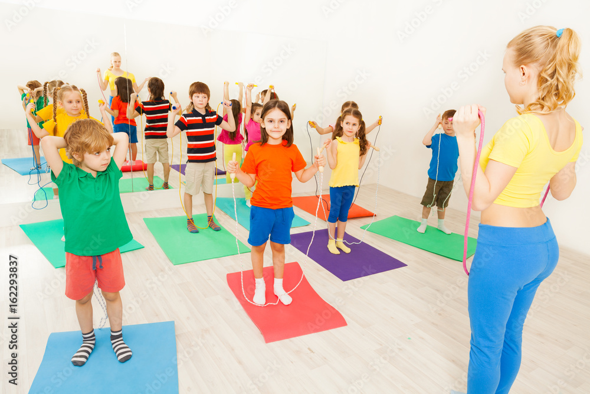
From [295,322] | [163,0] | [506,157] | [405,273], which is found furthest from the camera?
[163,0]

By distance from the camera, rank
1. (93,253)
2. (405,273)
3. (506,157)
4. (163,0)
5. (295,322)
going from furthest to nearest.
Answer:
(163,0) > (405,273) > (295,322) > (93,253) > (506,157)

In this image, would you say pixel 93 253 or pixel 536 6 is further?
pixel 536 6

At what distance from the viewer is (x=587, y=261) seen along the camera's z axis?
3426mm

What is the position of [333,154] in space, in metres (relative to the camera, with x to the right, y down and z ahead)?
(0.31, -0.35, 3.06)

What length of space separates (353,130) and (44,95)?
101 inches

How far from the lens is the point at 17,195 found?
3.36m

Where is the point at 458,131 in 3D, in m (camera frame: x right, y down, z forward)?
(0.50, -0.20, 1.15)

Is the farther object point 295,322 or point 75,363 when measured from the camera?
point 295,322

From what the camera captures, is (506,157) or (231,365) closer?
(506,157)

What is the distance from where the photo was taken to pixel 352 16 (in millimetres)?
4824

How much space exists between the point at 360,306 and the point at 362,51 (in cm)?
370

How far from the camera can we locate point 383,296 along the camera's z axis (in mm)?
2645

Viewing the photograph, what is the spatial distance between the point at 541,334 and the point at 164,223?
126 inches

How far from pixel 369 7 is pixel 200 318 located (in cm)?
445

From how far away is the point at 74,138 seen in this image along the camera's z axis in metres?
1.65

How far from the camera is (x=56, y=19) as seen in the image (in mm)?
3127

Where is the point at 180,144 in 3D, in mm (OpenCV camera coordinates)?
(-1189, -544, 3859)

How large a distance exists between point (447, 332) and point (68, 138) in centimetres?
230

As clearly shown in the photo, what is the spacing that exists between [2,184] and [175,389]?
8.93 feet

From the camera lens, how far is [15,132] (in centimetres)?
307

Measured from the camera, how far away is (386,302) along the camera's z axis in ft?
8.41

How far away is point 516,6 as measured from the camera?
3842 millimetres
